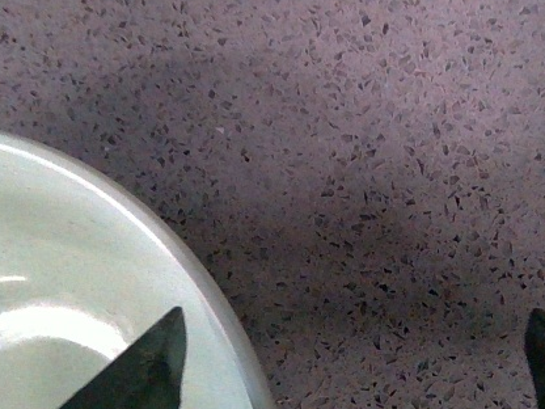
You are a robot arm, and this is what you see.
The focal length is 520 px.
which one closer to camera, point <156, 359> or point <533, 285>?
Point <156, 359>

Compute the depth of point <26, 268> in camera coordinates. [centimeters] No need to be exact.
13 cm

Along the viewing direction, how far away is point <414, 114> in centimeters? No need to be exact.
14 cm

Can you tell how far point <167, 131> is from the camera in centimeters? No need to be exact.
14 cm

